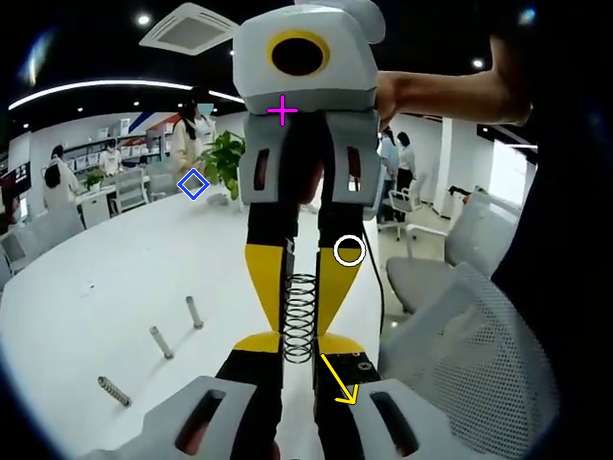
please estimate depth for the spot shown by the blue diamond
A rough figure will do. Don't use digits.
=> fifty-three inches
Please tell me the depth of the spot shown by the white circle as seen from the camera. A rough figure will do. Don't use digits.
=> four inches
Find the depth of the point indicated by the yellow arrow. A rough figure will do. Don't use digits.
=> two inches
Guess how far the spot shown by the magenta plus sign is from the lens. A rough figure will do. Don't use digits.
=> four inches
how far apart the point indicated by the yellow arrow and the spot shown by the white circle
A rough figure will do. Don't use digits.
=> three inches
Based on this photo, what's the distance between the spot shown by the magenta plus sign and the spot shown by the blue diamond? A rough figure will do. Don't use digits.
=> fifty-nine inches
